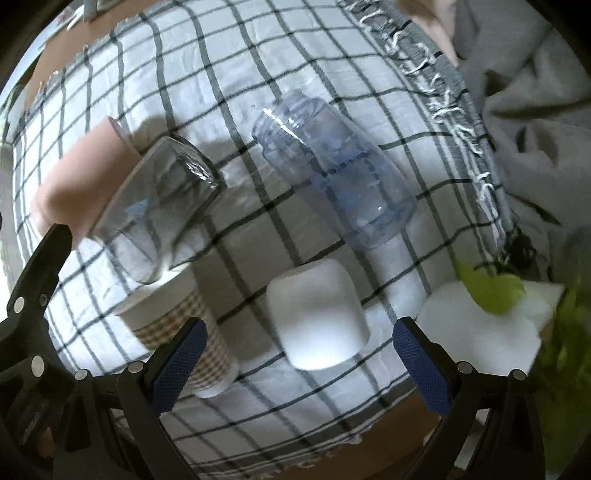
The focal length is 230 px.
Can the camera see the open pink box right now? no
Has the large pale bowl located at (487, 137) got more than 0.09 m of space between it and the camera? not in this picture
How far back from the lens is the spot at pixel (314, 369)? 0.140 m
How far away does the white cup located at (318, 314) sit from the point where this was shot? 0.141 m
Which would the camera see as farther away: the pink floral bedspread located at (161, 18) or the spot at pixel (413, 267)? no pink floral bedspread visible
